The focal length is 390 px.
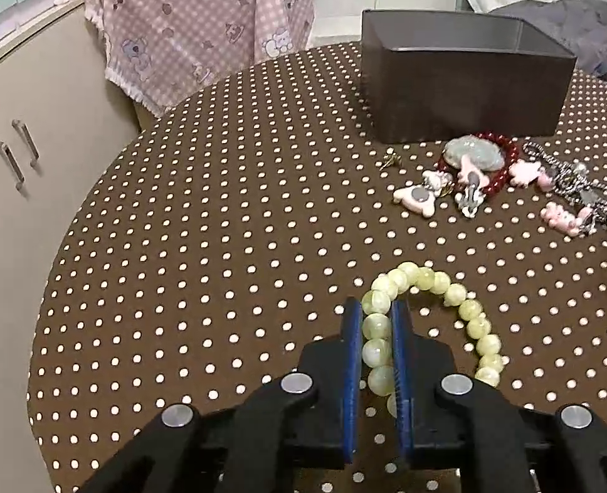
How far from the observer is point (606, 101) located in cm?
28.2

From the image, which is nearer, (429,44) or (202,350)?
(202,350)

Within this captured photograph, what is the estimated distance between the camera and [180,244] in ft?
0.664

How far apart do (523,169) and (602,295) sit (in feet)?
0.308

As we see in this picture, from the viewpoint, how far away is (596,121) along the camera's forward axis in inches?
10.01

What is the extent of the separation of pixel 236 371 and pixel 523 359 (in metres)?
0.119

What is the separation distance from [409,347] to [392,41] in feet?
0.873

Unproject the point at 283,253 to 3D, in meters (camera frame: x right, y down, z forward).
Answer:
(-0.010, 0.003, 0.192)

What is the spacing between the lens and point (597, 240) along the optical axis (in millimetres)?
174

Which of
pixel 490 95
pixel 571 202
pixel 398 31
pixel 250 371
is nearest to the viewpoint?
pixel 250 371

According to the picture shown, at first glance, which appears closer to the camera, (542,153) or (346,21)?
(542,153)

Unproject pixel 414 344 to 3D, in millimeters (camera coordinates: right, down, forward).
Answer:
(28, 26, 94)

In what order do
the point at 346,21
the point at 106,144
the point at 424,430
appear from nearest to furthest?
the point at 424,430
the point at 106,144
the point at 346,21

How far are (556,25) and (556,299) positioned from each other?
1421mm

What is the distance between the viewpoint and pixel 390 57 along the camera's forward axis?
0.201 m

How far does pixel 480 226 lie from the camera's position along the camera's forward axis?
191 mm

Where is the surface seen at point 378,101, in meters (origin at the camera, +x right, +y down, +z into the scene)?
(0.046, -0.092, 0.232)

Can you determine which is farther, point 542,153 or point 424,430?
point 542,153

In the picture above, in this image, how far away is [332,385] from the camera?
0.084 metres

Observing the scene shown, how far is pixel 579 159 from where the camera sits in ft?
0.725

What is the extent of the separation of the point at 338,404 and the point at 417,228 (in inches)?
5.30

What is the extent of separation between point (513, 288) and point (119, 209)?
0.229 m

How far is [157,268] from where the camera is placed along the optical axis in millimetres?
192
